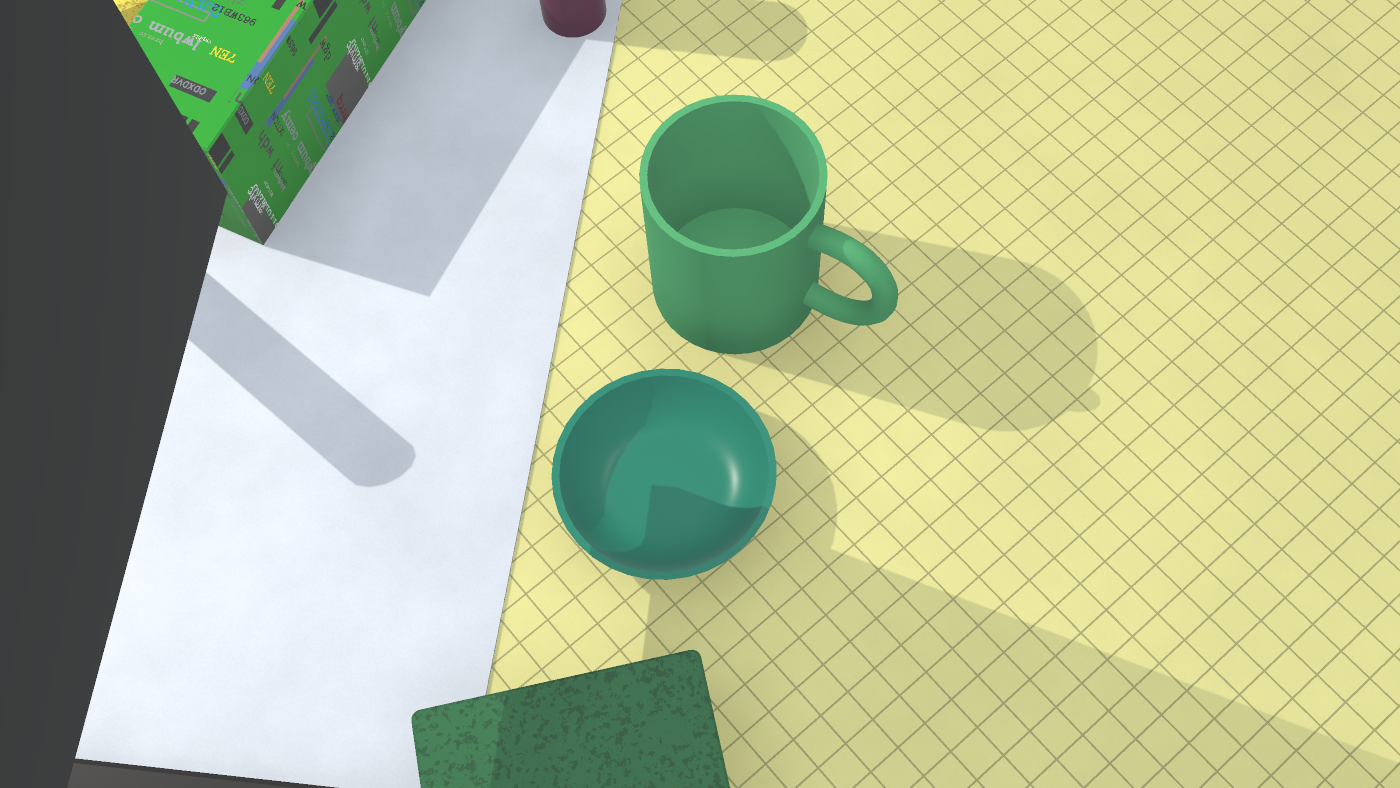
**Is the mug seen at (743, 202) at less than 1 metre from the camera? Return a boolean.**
true

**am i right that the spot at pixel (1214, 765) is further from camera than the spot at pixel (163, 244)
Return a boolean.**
true

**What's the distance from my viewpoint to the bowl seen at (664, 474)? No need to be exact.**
The bowl seen at (664, 474) lies at roughly 0.61 metres from the camera.

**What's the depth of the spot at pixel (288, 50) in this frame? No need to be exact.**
In this image, the depth of the spot at pixel (288, 50) is roughly 0.62 metres.

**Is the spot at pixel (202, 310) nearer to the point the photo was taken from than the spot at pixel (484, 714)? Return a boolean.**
false

